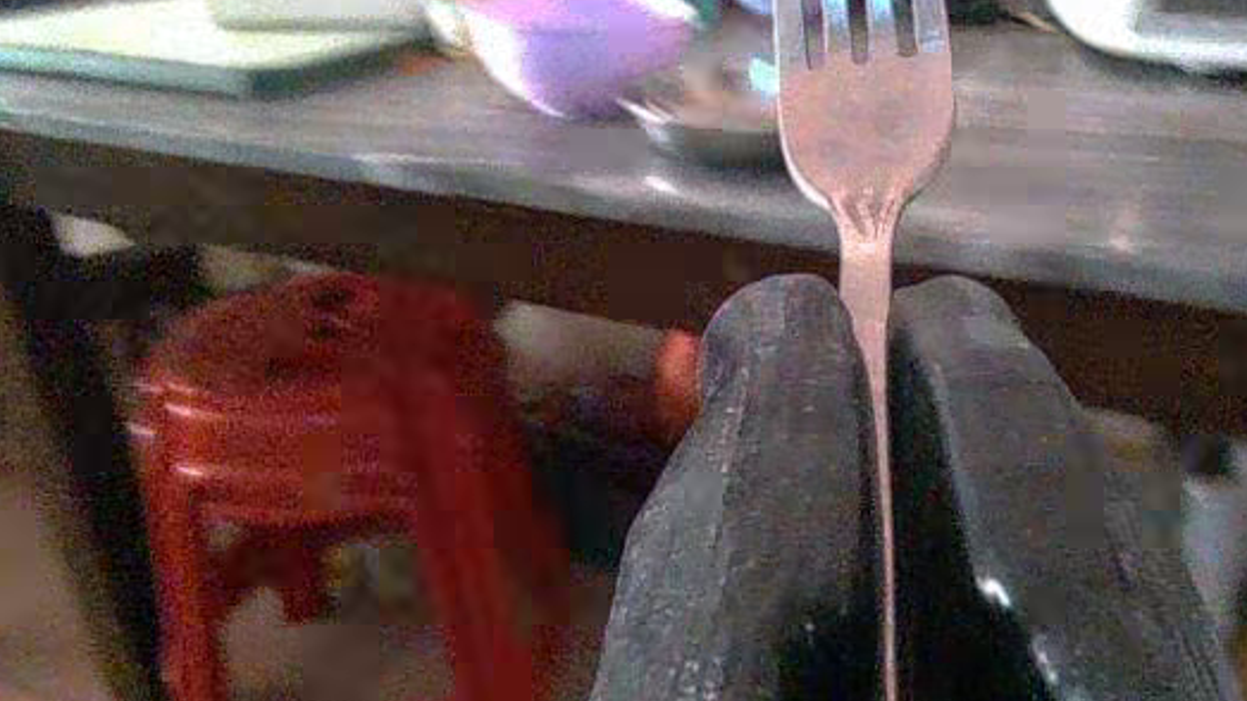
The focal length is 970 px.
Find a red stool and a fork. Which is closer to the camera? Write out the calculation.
Red stool: at (327, 411), depth: about 82.5 cm
Fork: at (869, 113), depth: about 11.8 cm
Compare the depths: 11.8 < 82.5
Answer: fork
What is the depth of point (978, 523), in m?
0.061
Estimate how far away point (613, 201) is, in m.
0.495
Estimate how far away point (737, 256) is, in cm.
48.5
